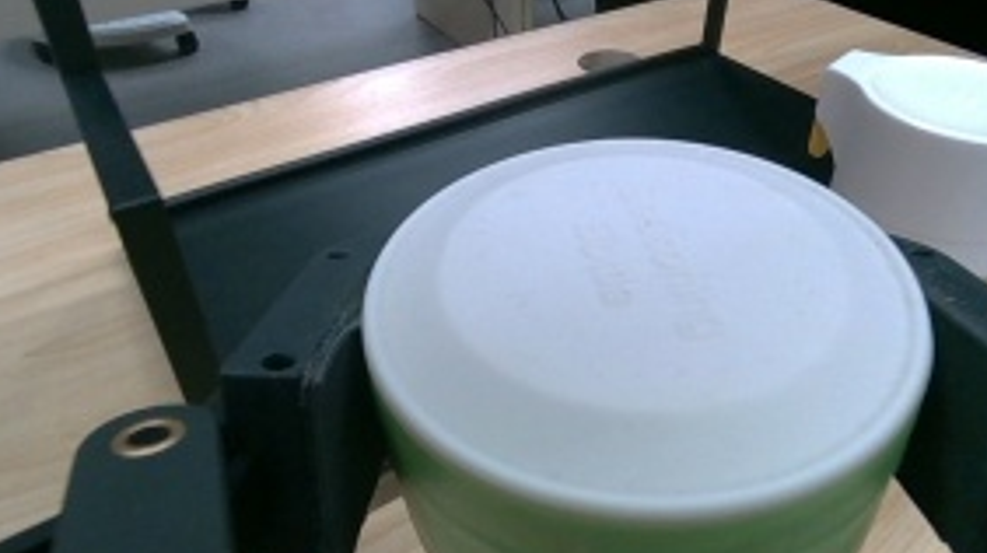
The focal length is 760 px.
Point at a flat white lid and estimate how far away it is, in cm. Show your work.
Position in the image: (649, 323)
Edges: (365, 329), (929, 329)
Apparent span = 929 - 365 = 564 px
Actual span ~ 5.0 cm
Distance from the camera = focal length * actual span / apparent span = 760 * 5.0 / 564 = 6.7 cm
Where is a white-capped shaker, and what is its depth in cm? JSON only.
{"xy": [950, 152], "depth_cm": 22.3}
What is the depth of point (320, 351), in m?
0.07
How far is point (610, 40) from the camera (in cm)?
62.9
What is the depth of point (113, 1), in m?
1.49
